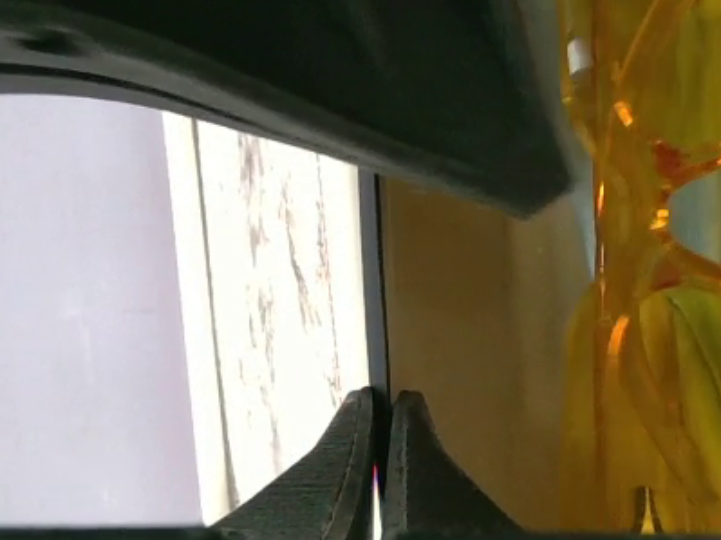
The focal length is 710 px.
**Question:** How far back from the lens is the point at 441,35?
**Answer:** 107 mm.

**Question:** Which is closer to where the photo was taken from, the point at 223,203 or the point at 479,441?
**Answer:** The point at 479,441.

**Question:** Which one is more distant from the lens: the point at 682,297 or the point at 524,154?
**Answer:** The point at 682,297.

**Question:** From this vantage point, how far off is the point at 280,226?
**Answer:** 449 mm.

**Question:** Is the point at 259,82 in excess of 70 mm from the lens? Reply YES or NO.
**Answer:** YES.

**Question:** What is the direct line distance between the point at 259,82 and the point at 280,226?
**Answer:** 354 mm.

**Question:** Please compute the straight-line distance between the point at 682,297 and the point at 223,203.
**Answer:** 483 mm.

